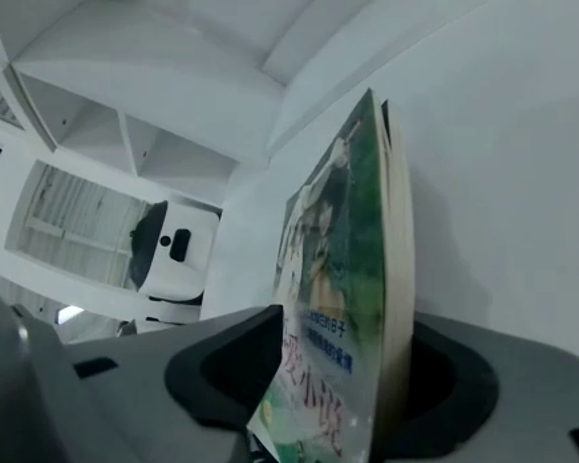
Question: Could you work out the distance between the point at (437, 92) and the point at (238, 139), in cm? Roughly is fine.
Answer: Roughly 30cm.

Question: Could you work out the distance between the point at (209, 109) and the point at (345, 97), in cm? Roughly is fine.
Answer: Roughly 23cm.

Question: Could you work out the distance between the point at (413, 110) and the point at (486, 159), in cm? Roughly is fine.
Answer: Roughly 6cm.

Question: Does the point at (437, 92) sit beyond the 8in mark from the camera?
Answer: No

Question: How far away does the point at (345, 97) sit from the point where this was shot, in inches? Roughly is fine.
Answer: Maybe 7in.

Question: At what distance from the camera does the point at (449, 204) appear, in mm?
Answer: About 79mm.

